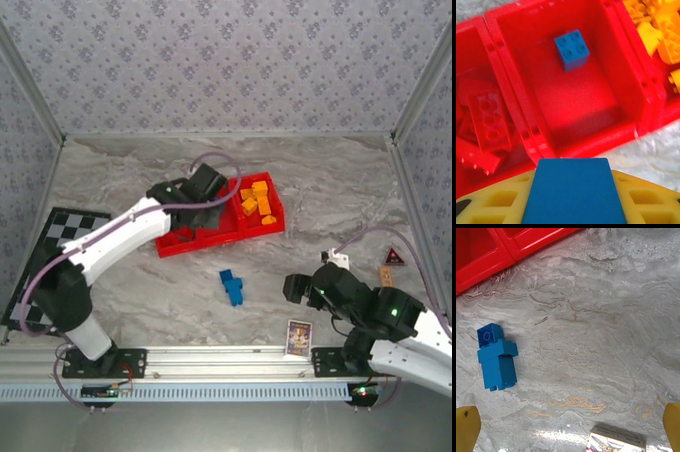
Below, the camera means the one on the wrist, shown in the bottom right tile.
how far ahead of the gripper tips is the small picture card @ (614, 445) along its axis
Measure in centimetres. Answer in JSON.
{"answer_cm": 6.1}
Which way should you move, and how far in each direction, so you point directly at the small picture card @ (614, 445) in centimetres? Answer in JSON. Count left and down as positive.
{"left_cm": -4.6, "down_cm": 10.7}
